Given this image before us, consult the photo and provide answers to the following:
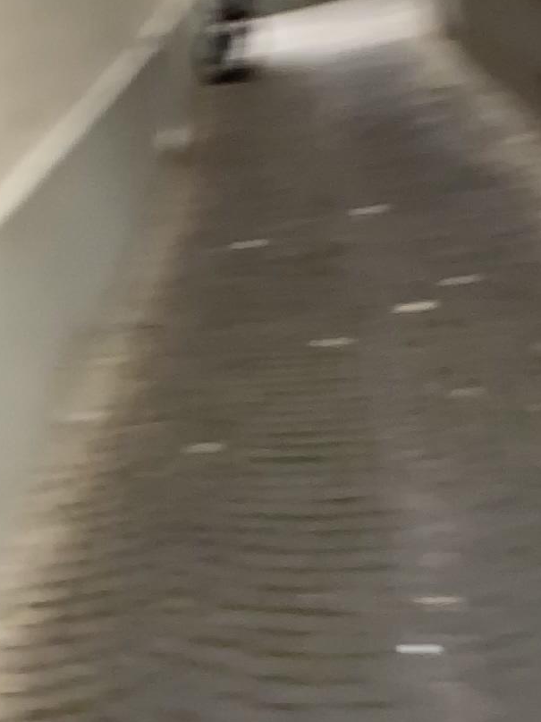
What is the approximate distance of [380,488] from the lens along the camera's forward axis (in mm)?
3614

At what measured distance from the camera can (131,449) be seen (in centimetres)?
415

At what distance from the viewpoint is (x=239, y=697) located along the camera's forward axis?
9.23ft

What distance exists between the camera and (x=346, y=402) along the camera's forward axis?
4224 mm

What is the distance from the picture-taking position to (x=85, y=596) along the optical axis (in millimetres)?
3300

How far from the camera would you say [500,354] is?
170 inches
